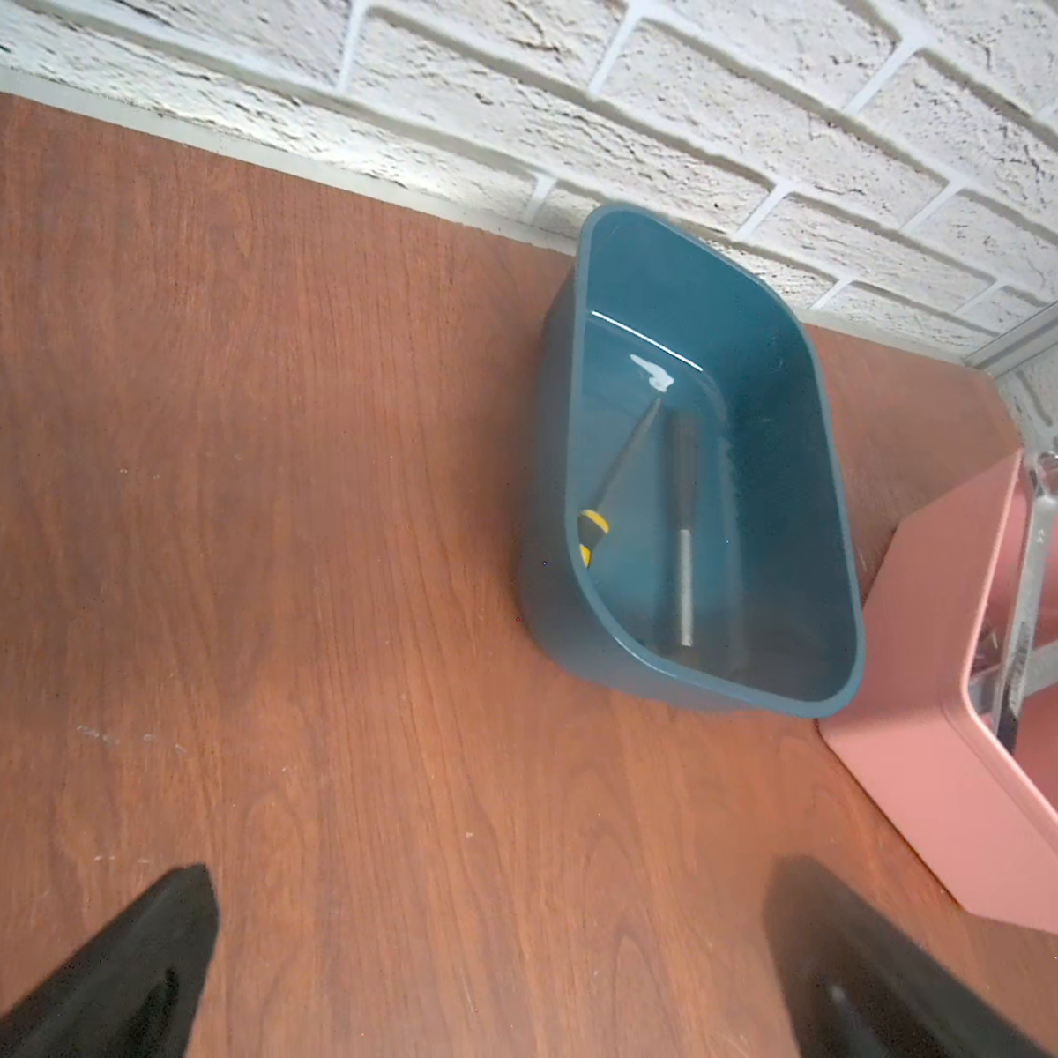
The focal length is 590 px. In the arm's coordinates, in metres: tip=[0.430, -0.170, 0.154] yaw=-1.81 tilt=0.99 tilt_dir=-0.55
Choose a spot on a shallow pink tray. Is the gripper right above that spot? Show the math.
Shallow pink tray: pixel (1047, 839)
Spot straight below the gripper: (333, 855)
Offset right in the image ≈ 0.308 m
Offset up in the image ≈ 0.003 m
Image right, in the arm's axes = (cos(yaw), sin(yaw)) = (cos(-1.81), sin(-1.81)) = (-0.237, -0.972)
Image up, in the arm's axes = (-sin(yaw), cos(yaw)) = (0.972, -0.237)
Move = offset right × image right + offset up × image up = 0.308 × (-0.237, -0.972) + 0.003 × (0.972, -0.237) = (-0.070, -0.300) m
New position = tip + move = (0.430, -0.170) + (-0.070, -0.300) = (0.360, -0.470) m
Length of the move = √((-0.070)² + (-0.300)²) = 0.308 m
Lined up (within 0.02 m)? 0.308 ≥ 0.02, so no
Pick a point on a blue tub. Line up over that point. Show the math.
Blue tub: pixel (659, 314)
Spot straight below the gripper: (333, 855)
Offset right in the image ≈ 0.163 m
Offset up in the image ≈ 0.282 m
Image right, in the arm's axes = (cos(yaw), sin(yaw)) = (cos(-1.81), sin(-1.81)) = (-0.237, -0.972)
Image up, in the arm's axes = (-sin(yaw), cos(yaw)) = (0.972, -0.237)
Move = offset right × image right + offset up × image up = 0.163 × (-0.237, -0.972) + 0.282 × (0.972, -0.237) = (0.235, -0.225) m
New position = tip + move = (0.430, -0.170) + (0.235, -0.225) = (0.665, -0.395) m
Length of the move = √(0.235² + (-0.225)²) = 0.325 m
Lined up before the move (within 0.02 m)? 0.325 ≥ 0.02, so no
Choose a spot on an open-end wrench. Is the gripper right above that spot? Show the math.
Open-end wrench: pixel (1041, 512)
Spot straight below the gripper: (333, 855)
Offset right in the image ≈ 0.382 m
Offset up in the image ≈ 0.168 m
Image right, in the arm's axes = (cos(yaw), sin(yaw)) = (cos(-1.81), sin(-1.81)) = (-0.237, -0.972)
Image up, in the arm's axes = (-sin(yaw), cos(yaw)) = (0.972, -0.237)
Move = offset right × image right + offset up × image up = 0.382 × (-0.237, -0.972) + 0.168 × (0.972, -0.237) = (0.073, -0.411) m
New position = tip + move = (0.430, -0.170) + (0.073, -0.411) = (0.503, -0.581) m
Length of the move = √(0.073² + (-0.411)²) = 0.417 m
Lined up (within 0.02 m)? 0.417 ≥ 0.02, so no
